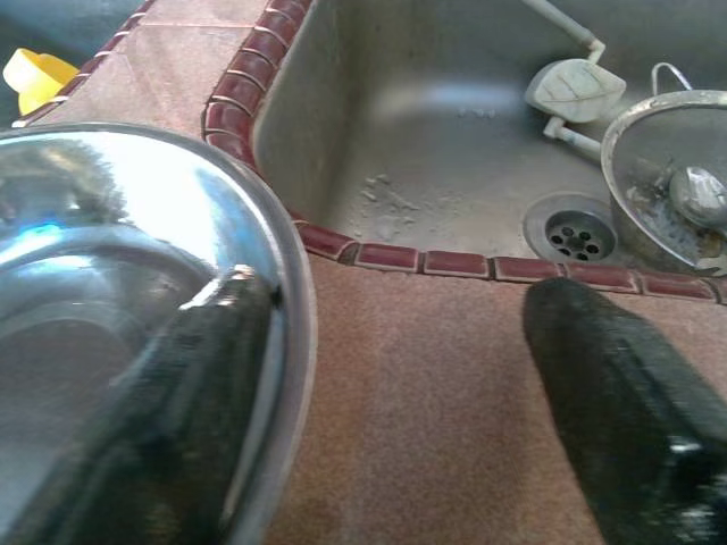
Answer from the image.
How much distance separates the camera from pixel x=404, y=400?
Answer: I'd say 10.5 centimetres.
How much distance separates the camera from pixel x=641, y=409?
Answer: I'd say 6.7 centimetres.
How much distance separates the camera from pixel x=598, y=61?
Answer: I'd say 38.1 centimetres.
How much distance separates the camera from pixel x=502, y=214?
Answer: I'd say 36.3 centimetres.
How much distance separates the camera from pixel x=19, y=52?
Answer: I'd say 29.1 centimetres.
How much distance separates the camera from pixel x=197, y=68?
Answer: I'd say 20.0 centimetres.
